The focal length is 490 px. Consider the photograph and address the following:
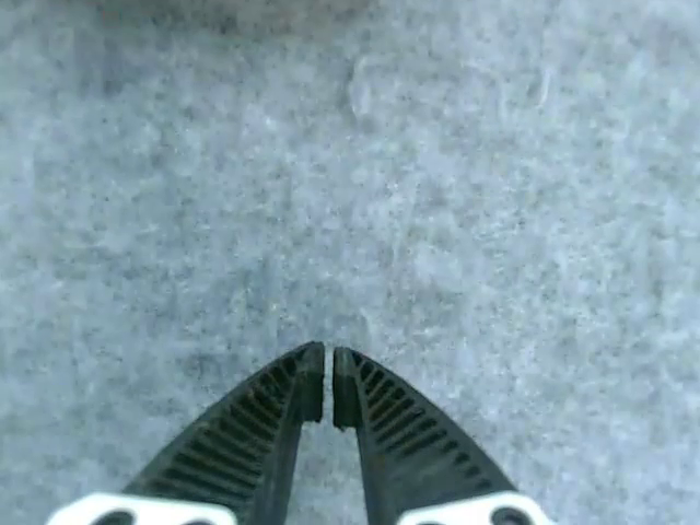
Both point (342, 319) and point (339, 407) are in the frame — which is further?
point (342, 319)

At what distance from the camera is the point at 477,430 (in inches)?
5.24

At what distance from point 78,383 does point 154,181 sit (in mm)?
61

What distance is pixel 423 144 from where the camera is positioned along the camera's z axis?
0.144 metres

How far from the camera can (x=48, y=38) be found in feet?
0.501

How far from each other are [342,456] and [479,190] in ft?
0.272

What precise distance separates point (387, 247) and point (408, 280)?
11mm

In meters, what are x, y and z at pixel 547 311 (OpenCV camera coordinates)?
(0.051, 0.013, 0.136)

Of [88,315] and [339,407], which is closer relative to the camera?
[339,407]

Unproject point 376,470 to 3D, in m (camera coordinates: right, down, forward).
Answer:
(0.002, 0.036, 0.086)

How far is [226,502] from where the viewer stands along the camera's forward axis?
0.254 ft

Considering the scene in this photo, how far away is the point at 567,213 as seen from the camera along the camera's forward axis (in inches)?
5.50

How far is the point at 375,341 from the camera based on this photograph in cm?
13.7

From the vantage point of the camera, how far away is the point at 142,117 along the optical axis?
0.148m

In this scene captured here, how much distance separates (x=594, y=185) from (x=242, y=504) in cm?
12.1

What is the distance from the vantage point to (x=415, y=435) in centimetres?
9.3

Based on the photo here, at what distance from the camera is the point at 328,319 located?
0.453 ft

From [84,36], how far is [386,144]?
0.327 feet

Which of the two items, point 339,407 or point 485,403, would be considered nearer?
point 339,407

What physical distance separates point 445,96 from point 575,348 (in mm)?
80

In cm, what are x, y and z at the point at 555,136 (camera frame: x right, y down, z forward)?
(5.6, -3.7, 14.3)
